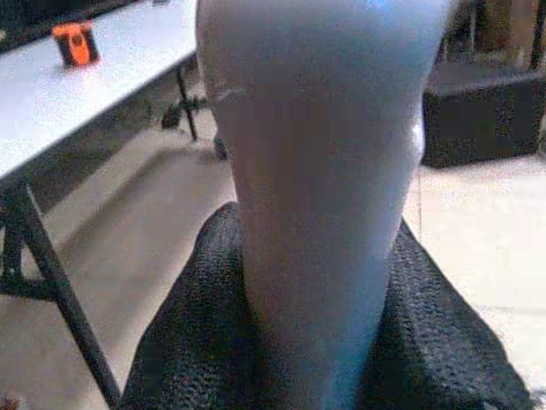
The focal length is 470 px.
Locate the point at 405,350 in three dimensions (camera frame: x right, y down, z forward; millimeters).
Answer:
(18, 20, 65)

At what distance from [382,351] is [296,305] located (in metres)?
0.02

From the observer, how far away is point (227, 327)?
0.209 ft

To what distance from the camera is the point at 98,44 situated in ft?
3.74

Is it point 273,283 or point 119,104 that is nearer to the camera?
point 273,283

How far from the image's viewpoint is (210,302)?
0.215 ft

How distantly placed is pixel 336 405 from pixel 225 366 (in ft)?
0.07

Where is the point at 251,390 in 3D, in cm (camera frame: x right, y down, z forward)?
(-0.3, 2.4, 6.2)

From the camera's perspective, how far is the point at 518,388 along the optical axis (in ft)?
0.20

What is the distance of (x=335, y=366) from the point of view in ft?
0.21

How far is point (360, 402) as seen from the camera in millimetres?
73

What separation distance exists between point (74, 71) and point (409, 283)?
1.01 meters

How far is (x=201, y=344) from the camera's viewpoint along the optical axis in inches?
2.42

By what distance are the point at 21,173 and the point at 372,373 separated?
1.890 ft

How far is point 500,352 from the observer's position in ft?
0.21

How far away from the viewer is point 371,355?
0.223 feet

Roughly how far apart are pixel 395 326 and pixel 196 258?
0.03 metres

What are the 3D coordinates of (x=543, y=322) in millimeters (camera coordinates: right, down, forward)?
(581, 253, 1033)

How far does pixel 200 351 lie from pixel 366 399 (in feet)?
0.10
